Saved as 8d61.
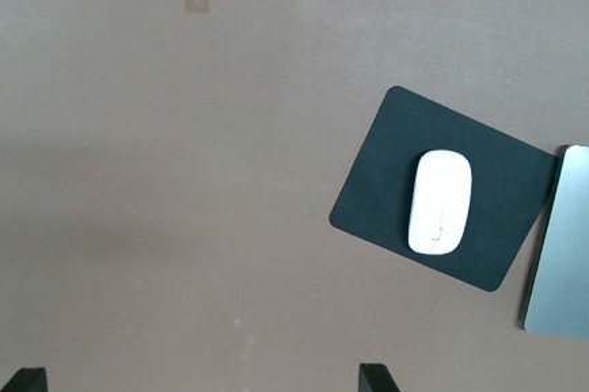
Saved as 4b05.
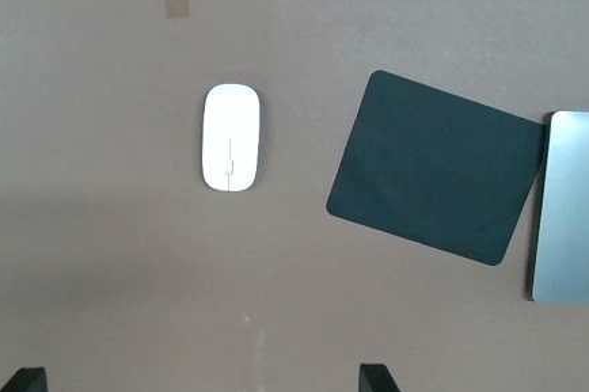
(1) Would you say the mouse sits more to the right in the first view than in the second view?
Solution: yes
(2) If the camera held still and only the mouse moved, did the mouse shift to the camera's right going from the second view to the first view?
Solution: yes
